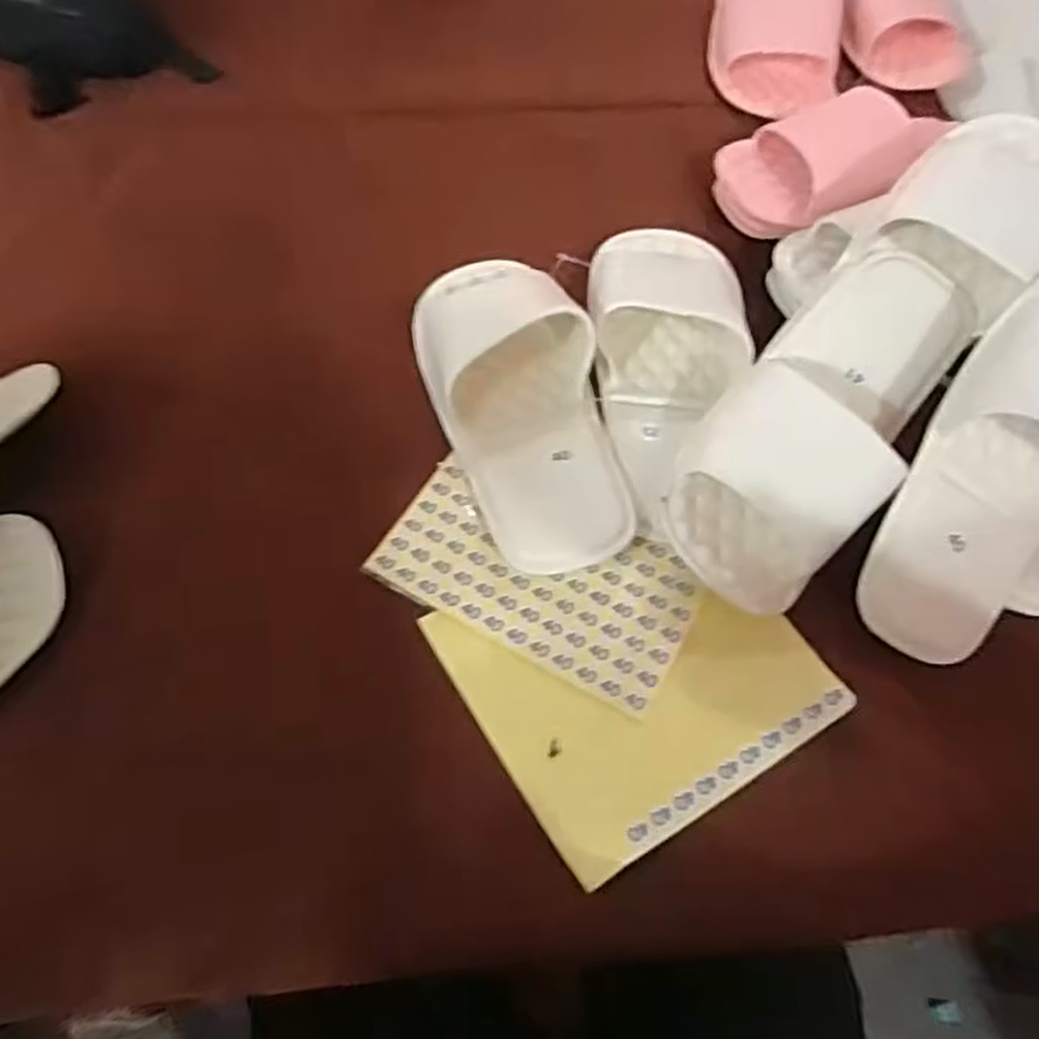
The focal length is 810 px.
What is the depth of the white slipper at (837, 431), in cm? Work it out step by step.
Edges: (949, 279), (695, 575)
Actual size across the line of sight ~ 21.7 cm
Size in pixels = sqrt((949 - 695)**2 + (575 - 279)**2) = 390 px
Distance = focal length * actual size / size in pixels = 810 * 21.7 / 390 = 45.1 cm
